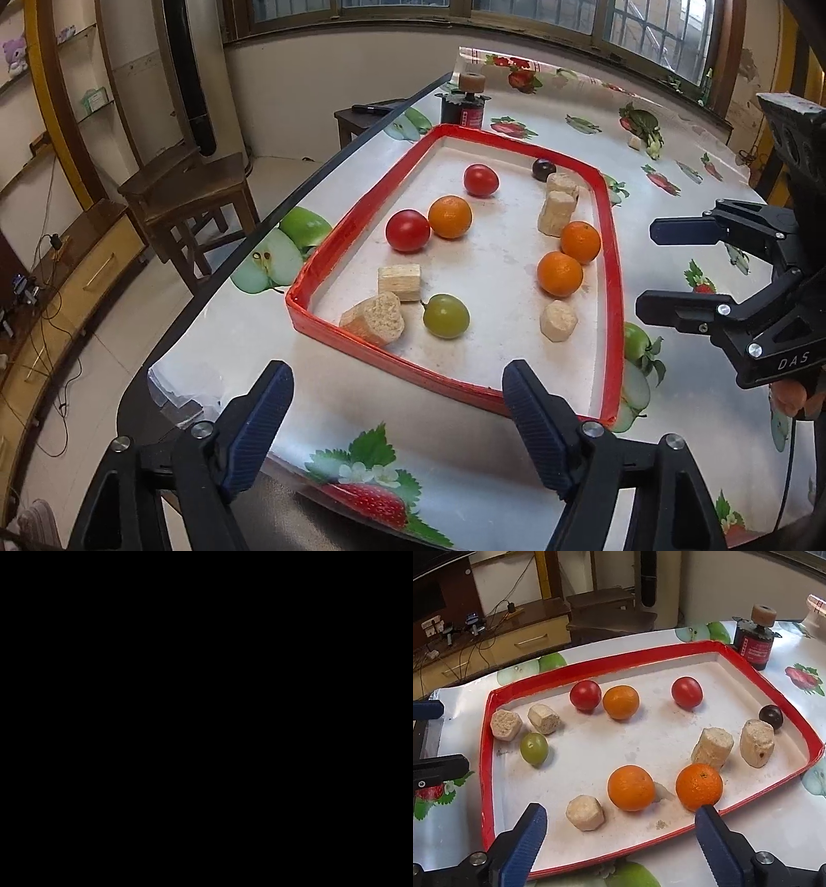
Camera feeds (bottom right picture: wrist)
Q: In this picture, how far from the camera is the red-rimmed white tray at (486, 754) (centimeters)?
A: ~20.3 cm
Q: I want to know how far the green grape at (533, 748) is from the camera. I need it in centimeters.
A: ~20.9 cm
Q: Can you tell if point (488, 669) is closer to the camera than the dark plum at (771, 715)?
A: No
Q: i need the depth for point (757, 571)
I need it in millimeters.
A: ~1210 mm
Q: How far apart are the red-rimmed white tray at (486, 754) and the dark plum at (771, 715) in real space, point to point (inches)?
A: ~10.9 in
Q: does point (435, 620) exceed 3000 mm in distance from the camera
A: No
